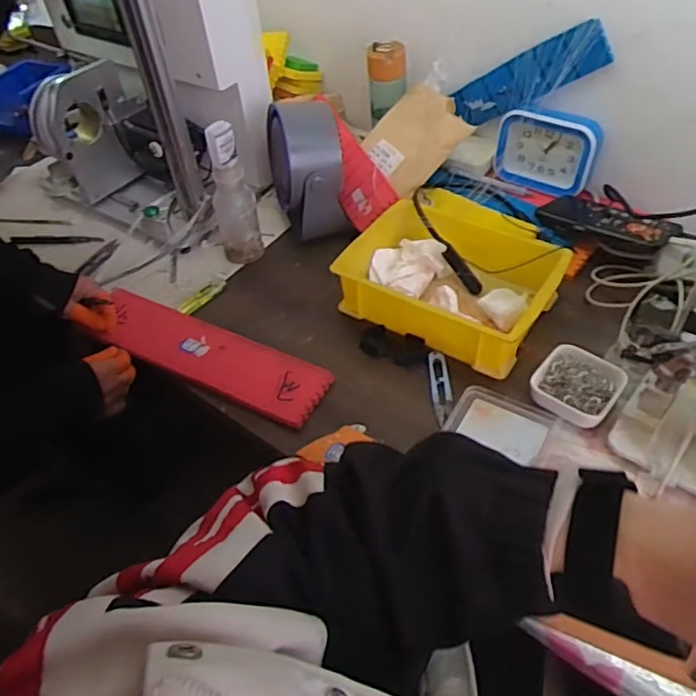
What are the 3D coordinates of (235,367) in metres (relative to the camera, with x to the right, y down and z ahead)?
(-0.134, 0.024, 0.689)

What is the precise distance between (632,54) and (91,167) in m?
0.778

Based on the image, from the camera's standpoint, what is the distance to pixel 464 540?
30.0 centimetres

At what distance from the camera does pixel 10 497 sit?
949 mm

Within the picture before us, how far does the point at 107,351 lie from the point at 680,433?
25.36 inches

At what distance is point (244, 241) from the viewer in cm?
80.9

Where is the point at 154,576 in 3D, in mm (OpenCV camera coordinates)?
(-99, 116, 295)

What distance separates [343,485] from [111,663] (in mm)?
147

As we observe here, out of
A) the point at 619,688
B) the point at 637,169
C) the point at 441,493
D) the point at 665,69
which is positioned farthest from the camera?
the point at 637,169

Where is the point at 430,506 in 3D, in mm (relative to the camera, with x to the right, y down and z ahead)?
(44, 84, 306)

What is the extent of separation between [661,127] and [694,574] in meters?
0.680

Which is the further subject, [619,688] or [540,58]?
[540,58]

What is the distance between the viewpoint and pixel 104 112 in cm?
88.3

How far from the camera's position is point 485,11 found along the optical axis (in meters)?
0.806

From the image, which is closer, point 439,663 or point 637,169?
point 439,663

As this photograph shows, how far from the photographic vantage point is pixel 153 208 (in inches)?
33.79

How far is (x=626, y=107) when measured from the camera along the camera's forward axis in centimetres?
75.5

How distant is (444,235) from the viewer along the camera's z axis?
2.457 feet

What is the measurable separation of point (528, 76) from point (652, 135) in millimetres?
187

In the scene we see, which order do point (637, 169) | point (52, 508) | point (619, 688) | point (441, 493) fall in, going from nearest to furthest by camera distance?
point (441, 493)
point (619, 688)
point (637, 169)
point (52, 508)

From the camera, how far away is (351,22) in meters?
0.951

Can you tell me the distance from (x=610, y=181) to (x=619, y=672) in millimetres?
622

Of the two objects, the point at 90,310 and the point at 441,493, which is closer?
the point at 441,493
